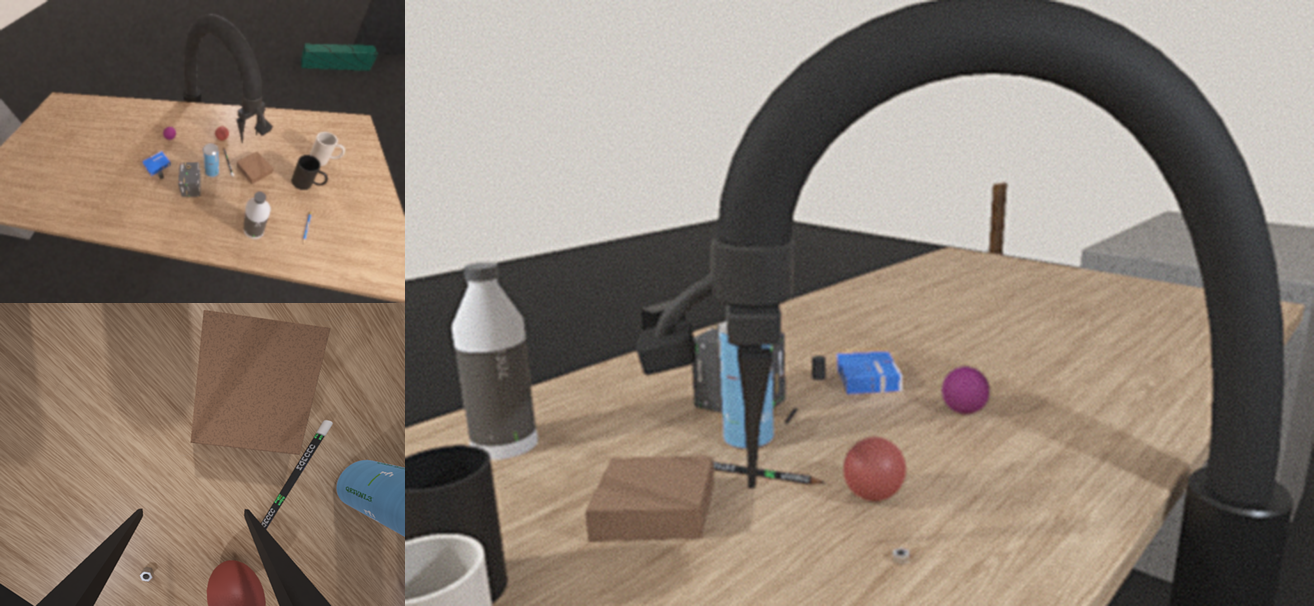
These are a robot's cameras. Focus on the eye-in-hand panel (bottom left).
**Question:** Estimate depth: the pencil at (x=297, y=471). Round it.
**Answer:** ~0.16 m.

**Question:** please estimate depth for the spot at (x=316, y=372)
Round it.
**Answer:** ~0.12 m.

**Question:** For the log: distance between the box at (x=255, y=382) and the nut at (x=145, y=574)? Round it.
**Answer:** ~0.24 m.

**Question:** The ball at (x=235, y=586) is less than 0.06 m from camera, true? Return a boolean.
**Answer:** False

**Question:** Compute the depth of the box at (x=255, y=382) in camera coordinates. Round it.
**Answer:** ~0.12 m.

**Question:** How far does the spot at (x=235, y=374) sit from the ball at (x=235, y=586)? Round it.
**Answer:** ~0.19 m.

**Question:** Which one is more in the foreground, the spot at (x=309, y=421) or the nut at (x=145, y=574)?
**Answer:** The spot at (x=309, y=421).

